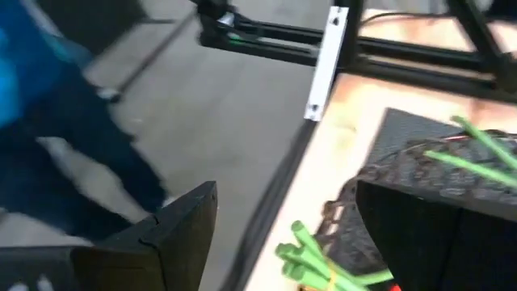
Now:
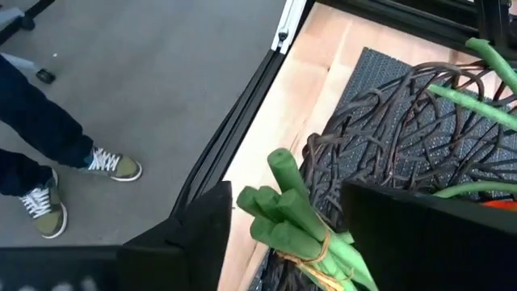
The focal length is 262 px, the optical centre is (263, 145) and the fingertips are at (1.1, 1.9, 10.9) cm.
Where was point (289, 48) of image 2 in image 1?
[320, 115]
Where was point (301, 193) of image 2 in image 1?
[311, 248]
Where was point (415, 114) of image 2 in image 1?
[424, 172]
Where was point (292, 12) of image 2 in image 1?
[320, 87]
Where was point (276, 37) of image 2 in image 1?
[308, 108]
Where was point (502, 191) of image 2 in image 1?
out of view
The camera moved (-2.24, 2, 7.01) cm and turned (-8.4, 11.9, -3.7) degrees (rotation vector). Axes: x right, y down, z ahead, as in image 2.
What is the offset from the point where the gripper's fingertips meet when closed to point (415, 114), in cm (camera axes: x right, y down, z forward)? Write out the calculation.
In image 1: (424, 172)
Lens distortion: small
Corrected for the turn = (424, 172) rotated by (8.4, -11.9, 3.7) degrees = (355, 140)
Parallax in x = 355 - 415 = -60 px
Pixels from centre = 355 - 263 = 92 px
Depth = (focal length * move right - pixels from centre * move ahead) / parallax = (262 * (-2.24) - 92 * 7.01) / (-60) = (-586.88 - 644.92) / (-60) = -1231.8 / (-60) = 20.5 cm
Right of the camera = (x - centre x) * depth / focal length = (415 - 263) * 20.5 / 262 = 11.9 cm
Down from the camera = (y - centre y) * depth / focal length = (114 - 145) * 20.5 / 262 = -2.4 cm
From the fingertips = (right, down, depth) - fingertips = (11.9, -2.4, 20.5) - (1.1, 1.9, 10.9) = (10.8, -4.3, 9.6) cm
Between the fingers? no
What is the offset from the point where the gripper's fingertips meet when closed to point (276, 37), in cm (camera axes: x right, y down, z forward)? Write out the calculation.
In image 1: (308, 108)
Lens distortion: small
Corrected for the turn = (308, 108) rotated by (8.4, -11.9, 3.7) degrees = (257, 70)
Parallax in y = 70 - 37 = 33 px
Pixels from centre = 70 - 145 = -75 px
Depth = (focal length * move down - pixels from centre * move ahead) / parallax = (262 * 2 - (-75) * 7.01) / 33 = (524 - (-525.75)) / 33 = 1049.75 / 33 = 31.8 cm
Right of the camera = (x - centre x) * depth / focal length = (276 - 263) * 31.8 / 262 = 1.6 cm
Down from the camera = (y - centre y) * depth / focal length = (37 - 145) * 31.8 / 262 = -13.1 cm
From the fingertips = (right, down, depth) - fingertips = (1.6, -13.1, 31.8) - (1.1, 1.9, 10.9) = (0.5, -15.0, 20.9) cm
Between the fingers? no
